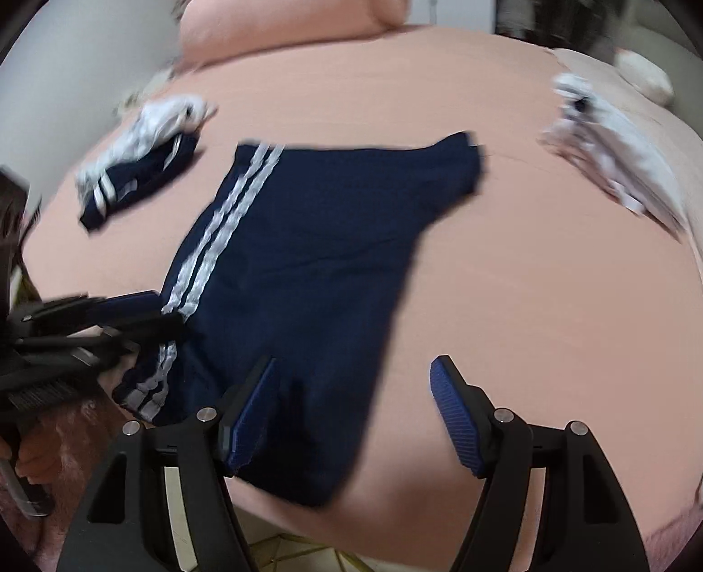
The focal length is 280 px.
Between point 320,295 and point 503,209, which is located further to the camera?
point 503,209

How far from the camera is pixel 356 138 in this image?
0.27 metres

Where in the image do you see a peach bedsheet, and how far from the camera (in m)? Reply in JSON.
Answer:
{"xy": [559, 309], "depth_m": 0.154}

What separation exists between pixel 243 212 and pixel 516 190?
0.24m

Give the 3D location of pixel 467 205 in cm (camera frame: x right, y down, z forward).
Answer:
(9.5, -6.6, 20.6)

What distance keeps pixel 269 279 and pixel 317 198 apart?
2.85 inches

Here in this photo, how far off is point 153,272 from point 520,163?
37.5 cm

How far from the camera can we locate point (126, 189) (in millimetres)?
253

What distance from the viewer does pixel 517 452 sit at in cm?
5.4

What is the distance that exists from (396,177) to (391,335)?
125 mm

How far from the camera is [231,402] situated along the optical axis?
0.260 feet

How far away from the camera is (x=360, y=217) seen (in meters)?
0.19

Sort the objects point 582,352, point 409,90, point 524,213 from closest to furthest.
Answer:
1. point 582,352
2. point 524,213
3. point 409,90

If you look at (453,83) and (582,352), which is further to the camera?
(453,83)

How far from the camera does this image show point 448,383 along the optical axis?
3.64 inches

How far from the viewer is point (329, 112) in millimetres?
309

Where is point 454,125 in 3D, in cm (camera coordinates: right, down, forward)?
(11.9, -18.9, 27.1)

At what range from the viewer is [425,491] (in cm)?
11.5
